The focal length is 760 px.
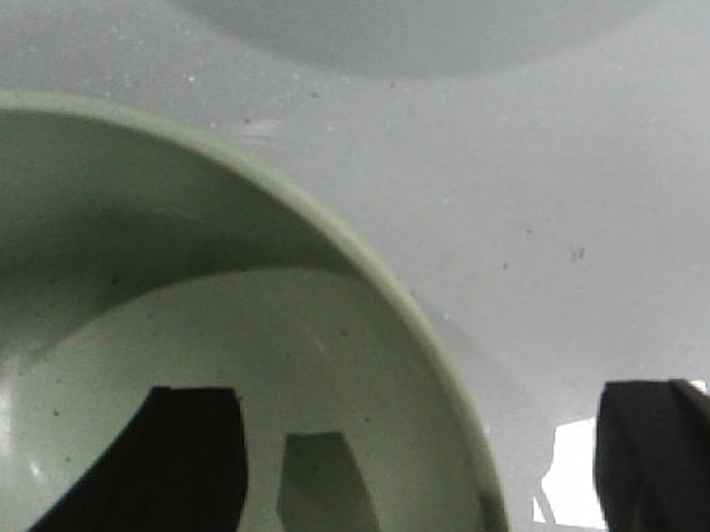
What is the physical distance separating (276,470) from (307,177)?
0.063m

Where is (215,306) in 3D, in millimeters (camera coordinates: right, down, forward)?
(-29, 9, 163)

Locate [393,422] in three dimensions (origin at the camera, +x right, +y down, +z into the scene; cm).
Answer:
(0.8, 3.2, 15.5)

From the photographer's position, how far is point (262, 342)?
162 millimetres

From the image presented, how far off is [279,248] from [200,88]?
1.53 inches

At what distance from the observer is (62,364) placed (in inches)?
6.71

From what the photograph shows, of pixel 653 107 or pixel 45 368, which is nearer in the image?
pixel 653 107

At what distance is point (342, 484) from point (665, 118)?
10.0cm

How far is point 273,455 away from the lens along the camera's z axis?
0.541 feet

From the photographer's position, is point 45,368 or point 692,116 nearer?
point 692,116

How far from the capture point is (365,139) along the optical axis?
15.9 centimetres

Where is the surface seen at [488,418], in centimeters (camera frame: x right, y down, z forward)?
(2.9, 3.3, 16.3)

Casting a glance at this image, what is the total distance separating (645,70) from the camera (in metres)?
0.149

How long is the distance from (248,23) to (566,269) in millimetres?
84

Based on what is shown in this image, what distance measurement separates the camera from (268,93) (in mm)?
161

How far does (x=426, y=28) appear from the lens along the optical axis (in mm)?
155

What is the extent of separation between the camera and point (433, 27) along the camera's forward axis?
0.155 metres

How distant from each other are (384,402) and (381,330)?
0.58 inches

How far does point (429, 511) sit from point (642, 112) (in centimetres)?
9.1

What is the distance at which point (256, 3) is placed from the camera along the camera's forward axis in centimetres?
15.9
